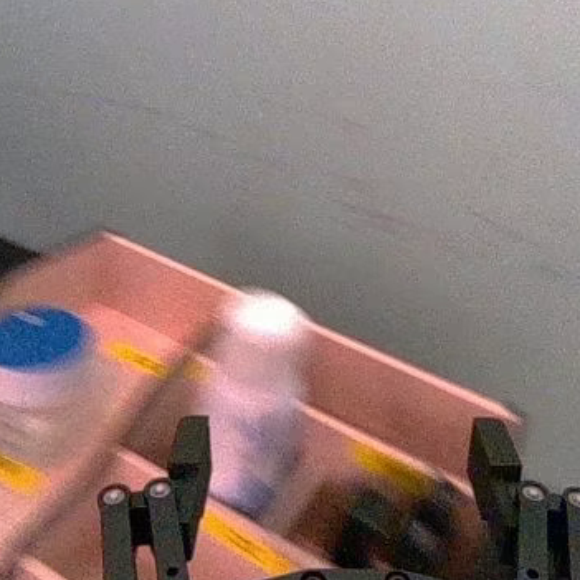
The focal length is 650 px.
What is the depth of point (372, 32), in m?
0.43
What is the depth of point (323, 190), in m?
0.48
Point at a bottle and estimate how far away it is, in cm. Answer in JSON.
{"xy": [255, 382], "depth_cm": 26.9}
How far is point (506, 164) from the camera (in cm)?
41.6
